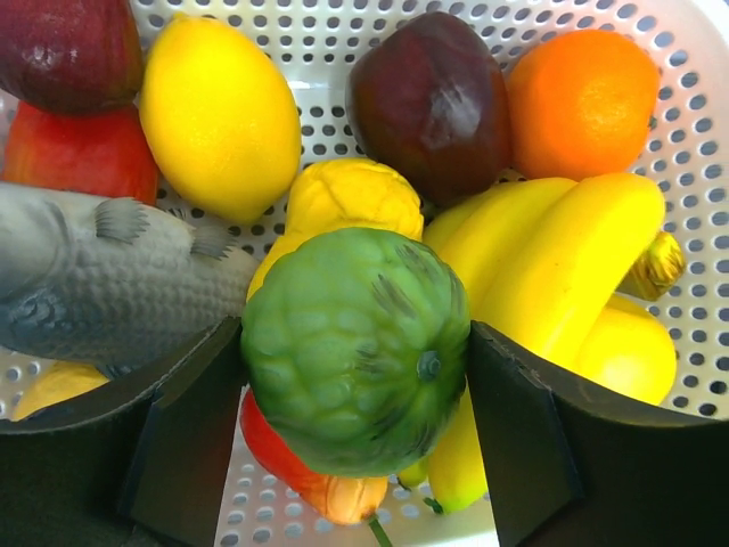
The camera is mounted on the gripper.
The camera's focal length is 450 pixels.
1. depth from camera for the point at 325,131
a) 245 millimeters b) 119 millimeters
a
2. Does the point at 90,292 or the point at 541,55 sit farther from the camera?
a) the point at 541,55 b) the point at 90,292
a
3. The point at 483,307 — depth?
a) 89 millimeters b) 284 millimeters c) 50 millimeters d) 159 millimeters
d
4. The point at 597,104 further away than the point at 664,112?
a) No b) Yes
a
